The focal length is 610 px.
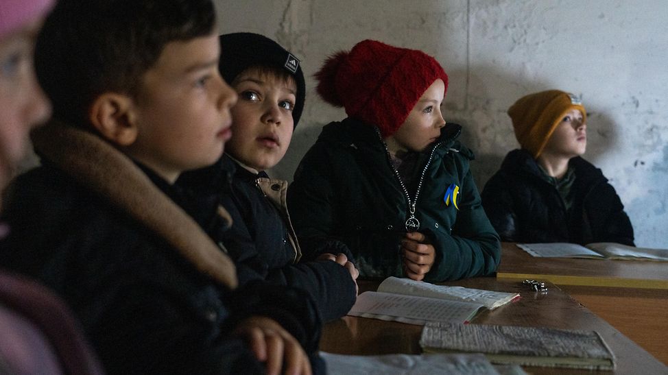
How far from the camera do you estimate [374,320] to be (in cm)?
103

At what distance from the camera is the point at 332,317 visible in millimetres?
998

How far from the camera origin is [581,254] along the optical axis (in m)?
1.90

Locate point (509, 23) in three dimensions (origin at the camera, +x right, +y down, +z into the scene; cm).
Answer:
(77, -72, 268)

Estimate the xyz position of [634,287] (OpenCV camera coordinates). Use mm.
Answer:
(765, 255, 1566)

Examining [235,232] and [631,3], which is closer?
[235,232]

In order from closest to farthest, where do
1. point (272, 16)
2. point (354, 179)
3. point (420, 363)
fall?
point (420, 363), point (354, 179), point (272, 16)

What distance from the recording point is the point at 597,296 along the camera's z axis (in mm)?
1444

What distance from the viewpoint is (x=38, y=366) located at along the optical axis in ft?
1.49

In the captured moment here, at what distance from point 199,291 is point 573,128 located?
7.90 feet

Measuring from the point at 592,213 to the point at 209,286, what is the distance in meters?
2.41

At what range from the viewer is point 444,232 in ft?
5.42

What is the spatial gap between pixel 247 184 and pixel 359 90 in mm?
775

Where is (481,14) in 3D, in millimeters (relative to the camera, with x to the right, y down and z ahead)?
(641, -749, 2662)

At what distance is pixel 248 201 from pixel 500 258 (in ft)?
2.85

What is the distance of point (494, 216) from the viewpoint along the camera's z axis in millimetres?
2607

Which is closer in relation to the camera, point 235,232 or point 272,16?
point 235,232

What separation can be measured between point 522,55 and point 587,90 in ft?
1.12

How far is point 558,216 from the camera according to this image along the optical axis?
2.64 metres

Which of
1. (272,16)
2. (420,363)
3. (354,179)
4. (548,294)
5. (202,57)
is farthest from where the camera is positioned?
(272,16)

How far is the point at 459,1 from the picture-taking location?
264cm

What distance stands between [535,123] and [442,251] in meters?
1.32
